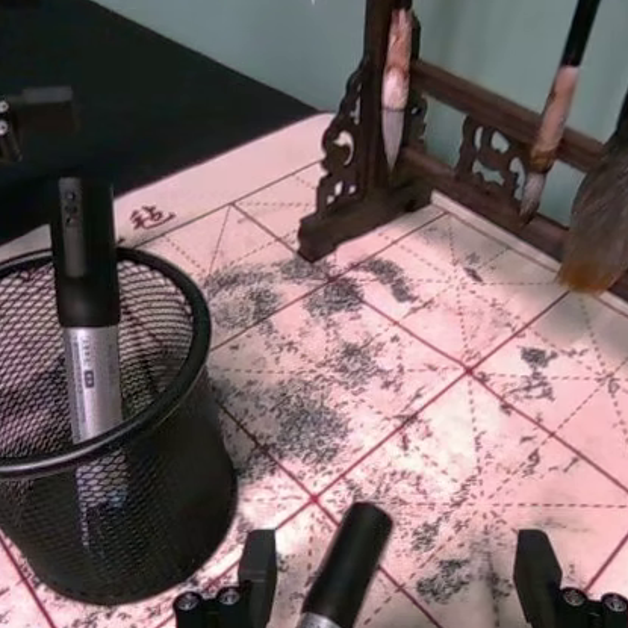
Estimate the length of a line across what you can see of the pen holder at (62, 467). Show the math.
Real size: about 12.0 cm
Edges: (30, 255), (83, 599)
Apparent size = sqrt((83 - 30)^2 + (599 - 255)^2) = 348 px
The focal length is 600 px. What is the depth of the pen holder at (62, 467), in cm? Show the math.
Distance = focal length * real size / apparent size = 600 * 12.0 / 348 = 20.7 cm
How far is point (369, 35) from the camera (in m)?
0.280
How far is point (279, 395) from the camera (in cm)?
27.9
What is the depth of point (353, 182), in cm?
33.5
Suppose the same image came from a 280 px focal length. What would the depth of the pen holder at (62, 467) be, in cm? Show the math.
Distance = focal length * real size / apparent size = 280 * 12.0 / 348 = 9.7 cm
